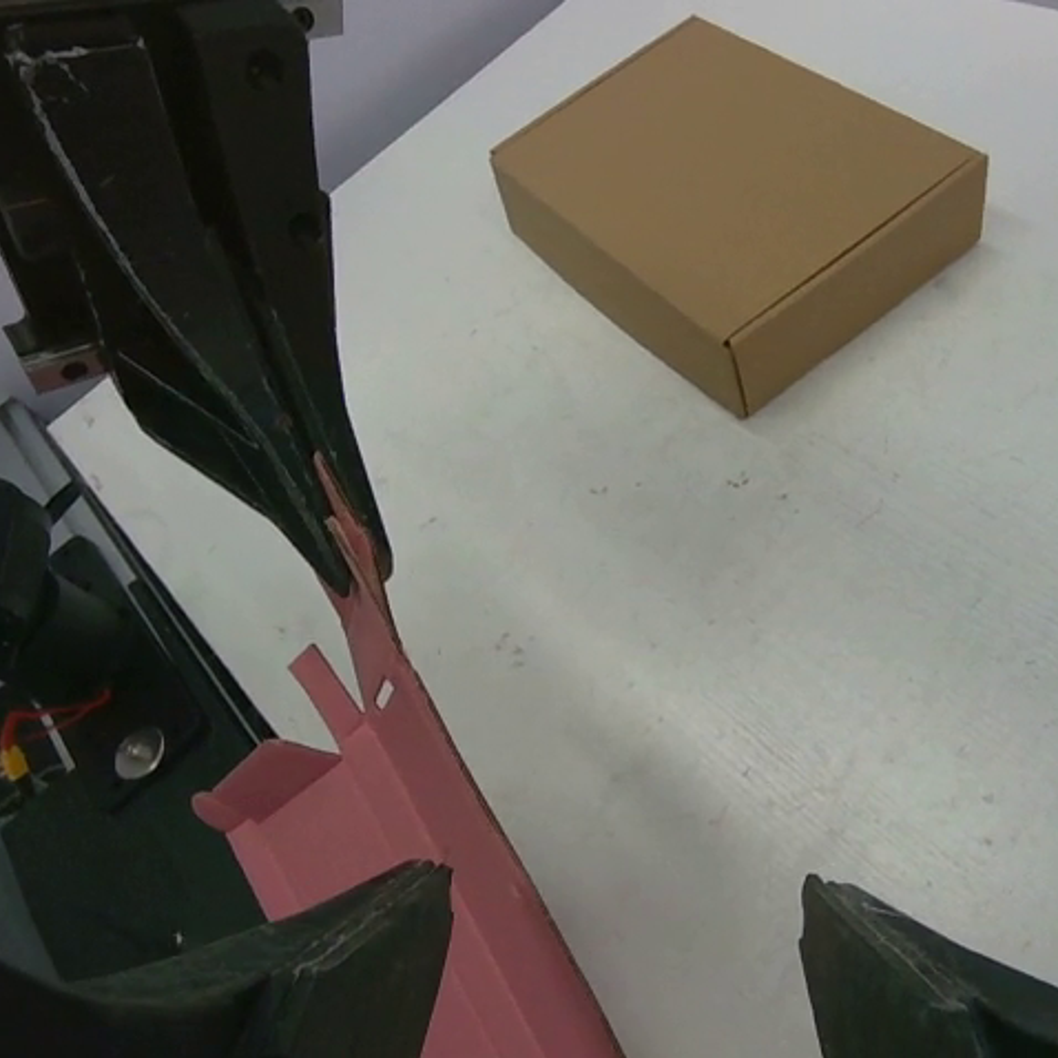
**Question:** Does a 70 millimetres opening suffice to grasp the box at [744, 211] across its width?
**Answer:** no

